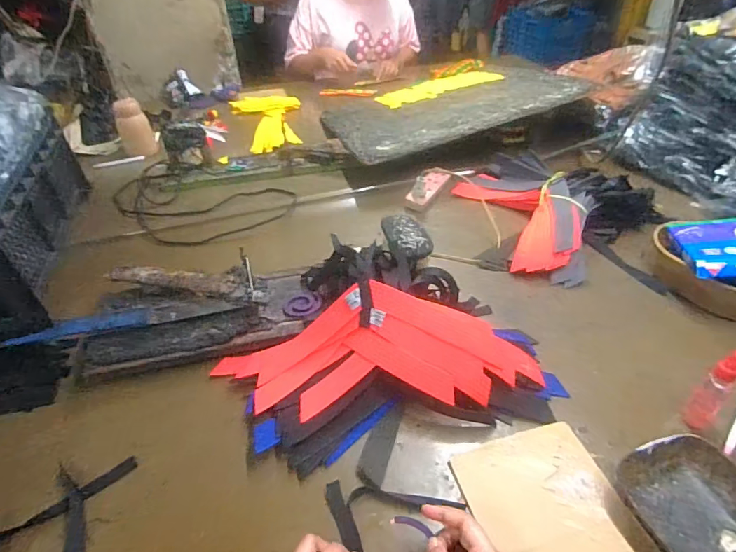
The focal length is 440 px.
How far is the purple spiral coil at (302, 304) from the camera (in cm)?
67.4
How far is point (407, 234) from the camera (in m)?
0.640
